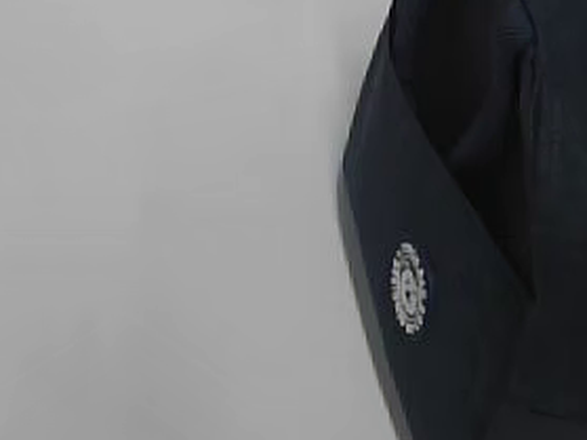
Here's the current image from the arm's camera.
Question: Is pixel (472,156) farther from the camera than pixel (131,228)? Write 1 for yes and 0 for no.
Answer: 0

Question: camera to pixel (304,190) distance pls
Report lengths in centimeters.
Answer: 51.8 centimeters.

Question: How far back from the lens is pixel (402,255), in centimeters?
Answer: I'd say 40.9 centimeters.

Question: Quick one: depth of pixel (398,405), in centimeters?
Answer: Depth: 43.2 centimeters.

